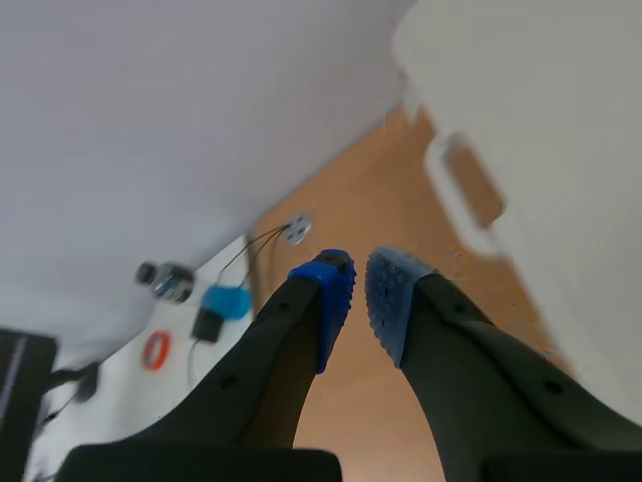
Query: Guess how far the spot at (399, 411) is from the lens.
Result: about 53.2 cm
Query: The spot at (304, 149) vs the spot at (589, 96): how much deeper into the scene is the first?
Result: about 48.5 cm
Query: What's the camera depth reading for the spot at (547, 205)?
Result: about 28.8 cm
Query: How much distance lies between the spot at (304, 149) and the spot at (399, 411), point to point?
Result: about 50.9 cm
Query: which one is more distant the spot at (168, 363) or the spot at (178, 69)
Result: the spot at (168, 363)
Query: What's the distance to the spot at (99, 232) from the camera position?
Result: about 84.8 cm
